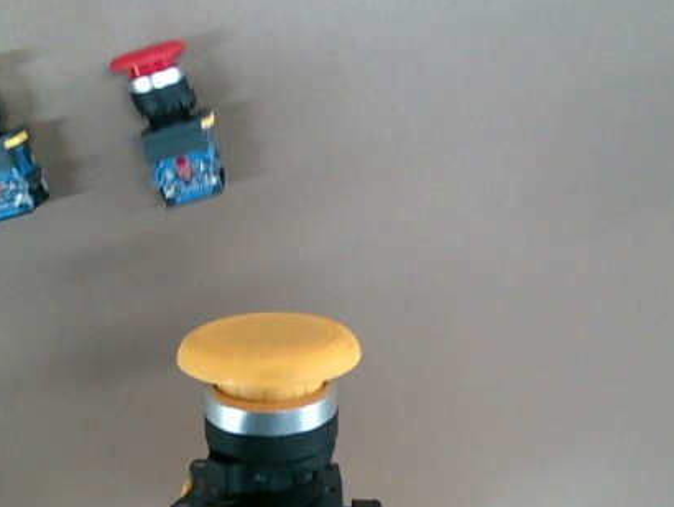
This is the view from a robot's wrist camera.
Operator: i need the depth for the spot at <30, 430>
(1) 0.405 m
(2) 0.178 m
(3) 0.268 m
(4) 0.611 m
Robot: 1
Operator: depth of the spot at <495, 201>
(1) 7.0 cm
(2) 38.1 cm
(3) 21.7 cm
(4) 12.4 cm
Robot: 2
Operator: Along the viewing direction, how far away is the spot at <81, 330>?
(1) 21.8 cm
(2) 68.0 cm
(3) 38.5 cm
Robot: 3
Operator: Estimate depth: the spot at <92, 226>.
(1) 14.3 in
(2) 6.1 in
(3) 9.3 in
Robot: 1
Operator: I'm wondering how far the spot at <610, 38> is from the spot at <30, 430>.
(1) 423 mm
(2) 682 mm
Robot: 1
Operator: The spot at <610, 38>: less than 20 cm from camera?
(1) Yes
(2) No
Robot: 2
